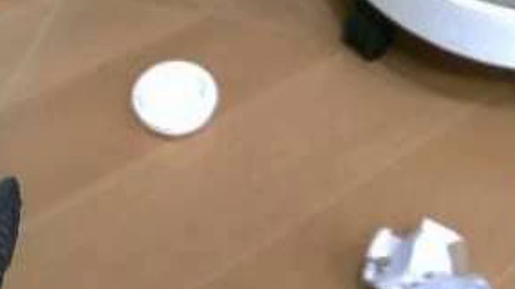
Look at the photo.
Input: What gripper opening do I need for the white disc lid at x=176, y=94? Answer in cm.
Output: approx. 9.5 cm
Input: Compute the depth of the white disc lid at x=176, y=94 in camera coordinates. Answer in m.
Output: approx. 0.665 m
